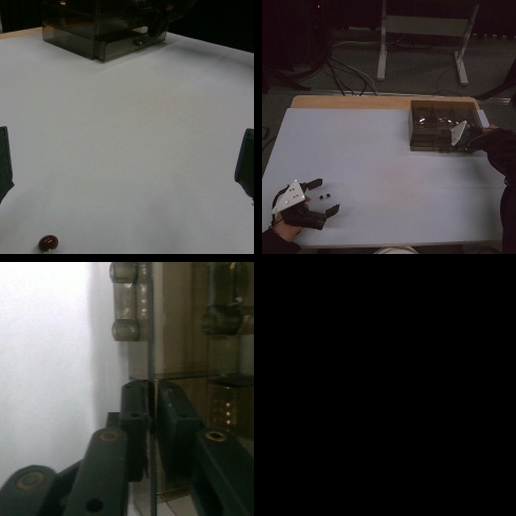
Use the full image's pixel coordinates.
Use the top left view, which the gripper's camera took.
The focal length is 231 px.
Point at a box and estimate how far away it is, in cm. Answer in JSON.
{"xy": [105, 32], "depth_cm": 38.9}
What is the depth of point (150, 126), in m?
0.25
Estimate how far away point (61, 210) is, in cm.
16.1
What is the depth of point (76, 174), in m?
0.19
